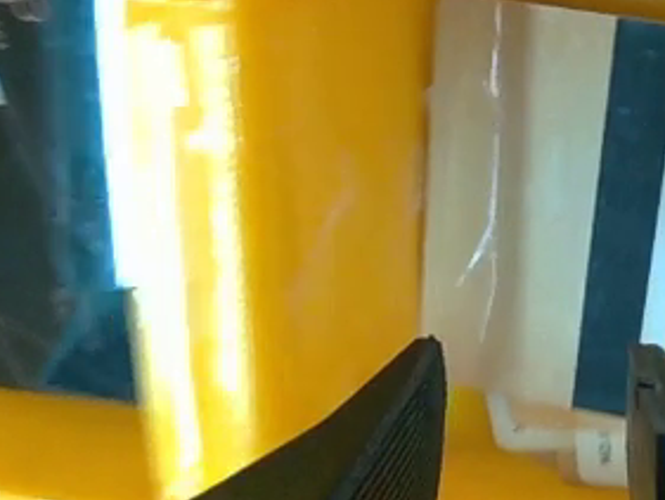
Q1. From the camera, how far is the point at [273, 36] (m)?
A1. Judging by eye, the point at [273, 36] is 0.149 m from the camera.

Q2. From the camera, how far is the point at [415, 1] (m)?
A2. Judging by eye, the point at [415, 1] is 0.189 m from the camera.

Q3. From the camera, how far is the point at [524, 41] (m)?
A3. Judging by eye, the point at [524, 41] is 0.191 m from the camera.

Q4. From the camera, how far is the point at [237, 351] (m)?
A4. Judging by eye, the point at [237, 351] is 0.162 m from the camera.

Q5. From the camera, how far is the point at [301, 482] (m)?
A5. Judging by eye, the point at [301, 482] is 0.095 m from the camera.

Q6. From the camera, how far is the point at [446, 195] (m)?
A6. Judging by eye, the point at [446, 195] is 0.209 m from the camera.

